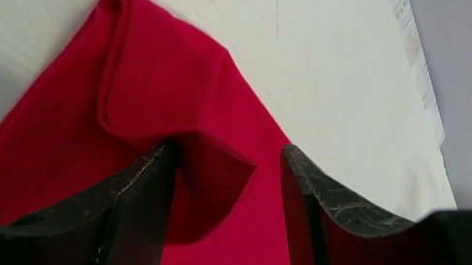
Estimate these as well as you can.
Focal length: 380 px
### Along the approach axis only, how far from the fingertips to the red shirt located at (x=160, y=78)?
approx. 3 centimeters

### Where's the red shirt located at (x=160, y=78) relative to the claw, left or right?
left

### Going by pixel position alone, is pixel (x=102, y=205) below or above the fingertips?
below

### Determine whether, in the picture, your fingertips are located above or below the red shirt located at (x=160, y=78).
below

